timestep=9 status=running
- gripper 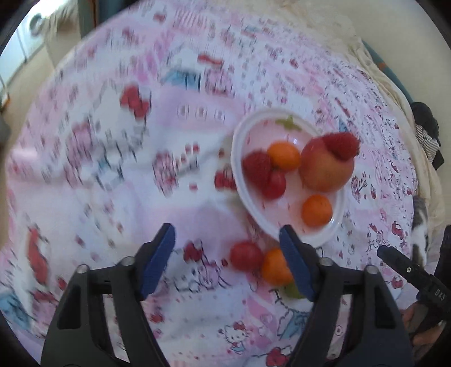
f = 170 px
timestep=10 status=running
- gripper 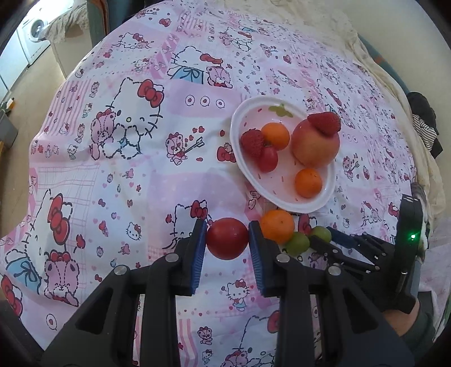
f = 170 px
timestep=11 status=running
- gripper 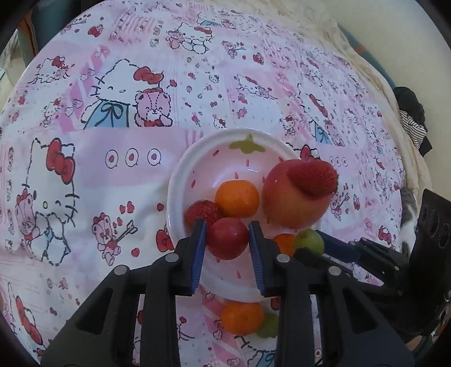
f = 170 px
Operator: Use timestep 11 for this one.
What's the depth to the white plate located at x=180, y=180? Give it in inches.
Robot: 6.3 in
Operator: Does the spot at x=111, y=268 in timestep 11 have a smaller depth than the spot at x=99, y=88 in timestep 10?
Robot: Yes
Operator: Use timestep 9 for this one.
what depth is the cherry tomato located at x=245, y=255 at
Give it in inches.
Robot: 5.9 in
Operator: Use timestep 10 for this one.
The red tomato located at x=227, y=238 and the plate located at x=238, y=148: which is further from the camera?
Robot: The plate
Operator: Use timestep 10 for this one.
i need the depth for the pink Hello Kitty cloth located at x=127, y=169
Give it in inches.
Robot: 6.7 in
